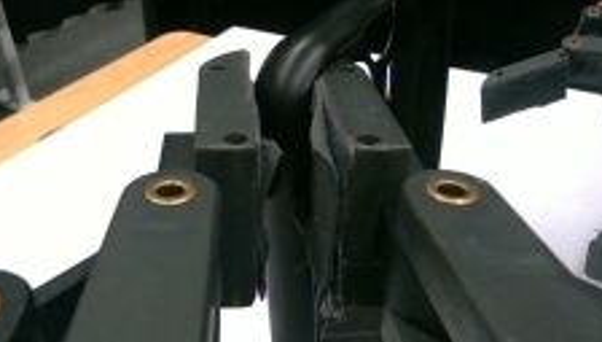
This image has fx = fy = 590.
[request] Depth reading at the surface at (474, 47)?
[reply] 121.4 centimeters
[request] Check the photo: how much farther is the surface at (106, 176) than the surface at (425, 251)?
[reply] 36.1 centimeters
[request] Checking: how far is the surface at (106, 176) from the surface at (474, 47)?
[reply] 95.9 centimeters
